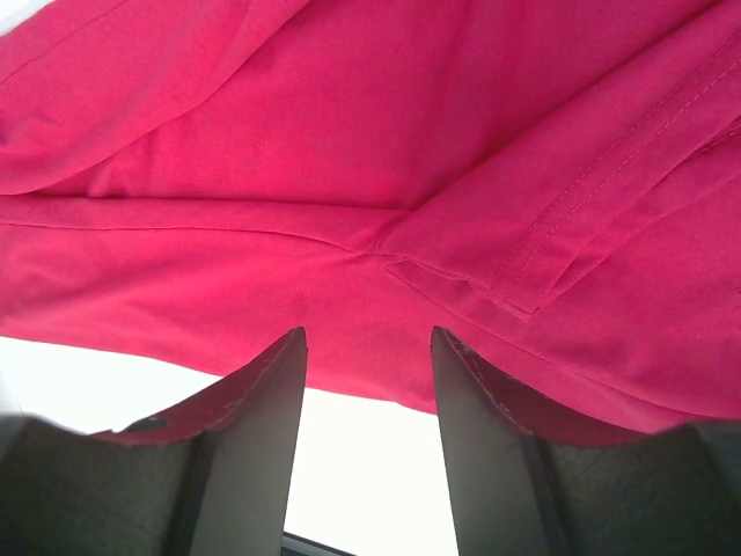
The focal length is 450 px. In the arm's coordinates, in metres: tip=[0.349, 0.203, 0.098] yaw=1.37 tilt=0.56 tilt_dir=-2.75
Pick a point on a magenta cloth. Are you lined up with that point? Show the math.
Magenta cloth: pixel (368, 173)
Spot straight below the gripper: (418, 265)
Offset right in the picture ≈ -0.027 m
Offset up in the picture ≈ 0.038 m
Picture right, in the arm's axes = (cos(yaw), sin(yaw)) = (cos(1.37), sin(1.37)) = (0.199, 0.980)
Picture up, in the arm's axes = (-sin(yaw), cos(yaw)) = (-0.980, 0.199)
Move = offset right * picture right + offset up * picture up = -0.027 * (0.199, 0.980) + 0.038 * (-0.980, 0.199) = (-0.043, -0.019) m
New position = tip + move = (0.349, 0.203) + (-0.043, -0.019) = (0.306, 0.184) m
Length of the move = sqrt((-0.043)^2 + (-0.019)^2) = 0.047 m
Lined up (within 0.02 m)? 0.047 >= 0.02, so no
